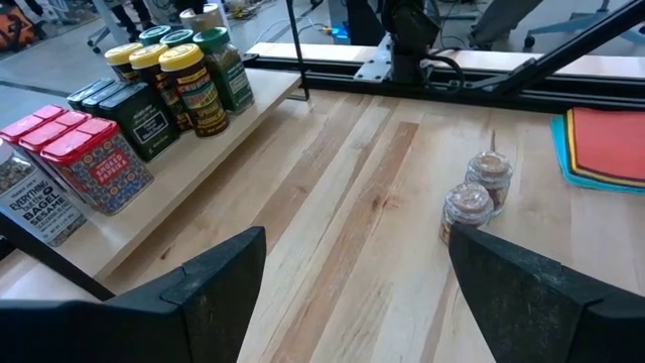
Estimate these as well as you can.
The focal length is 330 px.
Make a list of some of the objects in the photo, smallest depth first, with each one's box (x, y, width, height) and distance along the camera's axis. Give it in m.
- glass spice jar: [439, 183, 54, 62]; 0.274 m
- glass spice jar: [465, 151, 48, 65]; 0.297 m
- glass spice jar: [0, 140, 87, 107]; 0.301 m
- red lid spice container: [41, 118, 112, 97]; 0.323 m
- wooden shelf: [2, 70, 298, 228]; 0.328 m
- red cloth: [573, 108, 72, 74]; 0.351 m
- green lid spice jar: [159, 43, 70, 94]; 0.370 m
- green lid spice jar: [129, 44, 63, 88]; 0.383 m
- green lid spice jar: [100, 83, 79, 78]; 0.388 m
- black spice tin: [67, 79, 47, 32]; 0.388 m
- yellow lid spice jar: [105, 42, 38, 40]; 0.405 m
- blue cloth: [551, 115, 94, 80]; 0.408 m
- green lid spice jar: [194, 27, 60, 87]; 0.416 m
- green lid spice jar: [160, 29, 35, 18]; 0.417 m
- green lid spice jar: [139, 25, 32, 21]; 0.438 m

